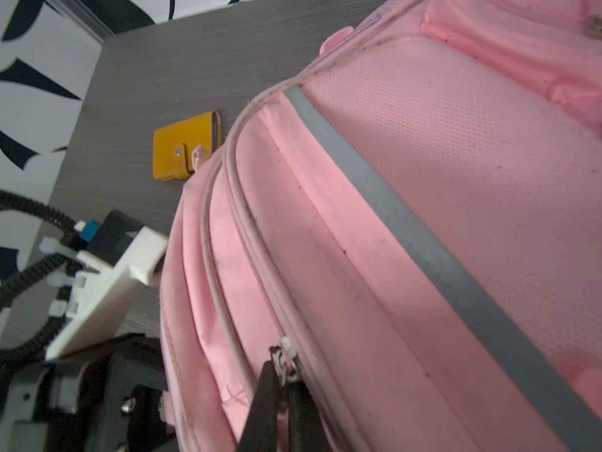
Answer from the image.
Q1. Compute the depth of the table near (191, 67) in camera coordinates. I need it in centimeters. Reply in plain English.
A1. From the viewpoint of this photo, the table near (191, 67) is 40.0 centimeters away.

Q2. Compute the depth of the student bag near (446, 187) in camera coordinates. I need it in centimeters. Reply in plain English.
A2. From the viewpoint of this photo, the student bag near (446, 187) is 10.8 centimeters away.

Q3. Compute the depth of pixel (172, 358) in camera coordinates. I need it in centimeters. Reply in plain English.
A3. From the viewpoint of this photo, pixel (172, 358) is 11.0 centimeters away.

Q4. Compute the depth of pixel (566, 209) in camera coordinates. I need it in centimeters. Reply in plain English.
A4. From the viewpoint of this photo, pixel (566, 209) is 9.8 centimeters away.

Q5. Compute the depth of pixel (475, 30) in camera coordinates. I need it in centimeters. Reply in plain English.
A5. From the viewpoint of this photo, pixel (475, 30) is 13.4 centimeters away.

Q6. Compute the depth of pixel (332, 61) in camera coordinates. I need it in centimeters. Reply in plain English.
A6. From the viewpoint of this photo, pixel (332, 61) is 14.9 centimeters away.

